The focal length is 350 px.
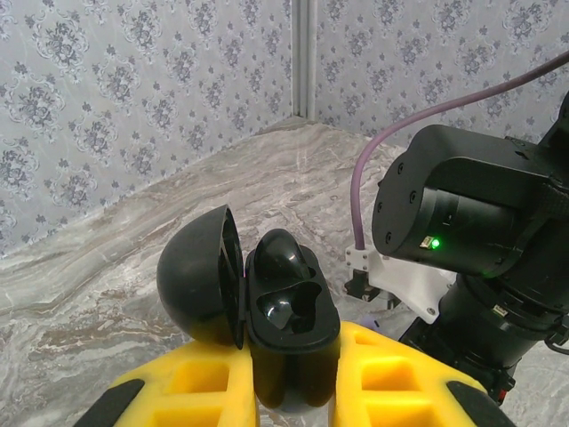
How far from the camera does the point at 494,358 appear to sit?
0.213 m

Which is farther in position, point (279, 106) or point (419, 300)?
point (279, 106)

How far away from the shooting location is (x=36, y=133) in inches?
17.94

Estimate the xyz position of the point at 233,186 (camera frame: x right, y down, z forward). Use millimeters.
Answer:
(-93, -47, 588)

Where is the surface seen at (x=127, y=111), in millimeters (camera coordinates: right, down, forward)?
(-252, -160, 543)

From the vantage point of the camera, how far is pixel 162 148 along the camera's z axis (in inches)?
24.21

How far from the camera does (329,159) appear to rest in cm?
65.8

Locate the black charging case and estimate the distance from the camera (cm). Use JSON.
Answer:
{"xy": [289, 311], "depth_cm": 8.1}

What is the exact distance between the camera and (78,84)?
47.5cm

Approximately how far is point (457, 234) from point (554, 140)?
8.7cm

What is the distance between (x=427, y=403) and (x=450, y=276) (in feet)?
0.754

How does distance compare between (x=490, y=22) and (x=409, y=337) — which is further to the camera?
(x=490, y=22)

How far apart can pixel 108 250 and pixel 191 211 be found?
0.127 metres

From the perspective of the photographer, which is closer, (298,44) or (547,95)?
(547,95)

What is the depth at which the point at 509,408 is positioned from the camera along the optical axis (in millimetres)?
297

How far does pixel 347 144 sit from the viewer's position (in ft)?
2.315

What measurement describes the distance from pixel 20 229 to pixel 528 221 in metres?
0.583

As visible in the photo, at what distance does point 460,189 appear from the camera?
0.159 meters
